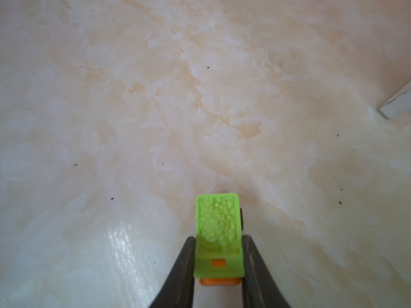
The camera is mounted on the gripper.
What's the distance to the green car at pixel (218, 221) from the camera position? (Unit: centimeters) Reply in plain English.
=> In this image, the depth of the green car at pixel (218, 221) is roughly 10 cm.
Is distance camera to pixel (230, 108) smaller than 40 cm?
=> Yes
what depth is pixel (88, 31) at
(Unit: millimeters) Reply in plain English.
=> Looking through the camera, pixel (88, 31) is about 197 mm away.
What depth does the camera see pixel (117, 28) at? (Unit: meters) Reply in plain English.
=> The estimated depth of pixel (117, 28) from the camera is 0.20 m.
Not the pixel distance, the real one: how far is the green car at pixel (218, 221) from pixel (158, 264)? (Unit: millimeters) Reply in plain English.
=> The segment joining the green car at pixel (218, 221) and pixel (158, 264) has a length of 61 mm.
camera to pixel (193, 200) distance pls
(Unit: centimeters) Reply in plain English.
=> From the viewpoint of this photo, pixel (193, 200) is 14 cm away.
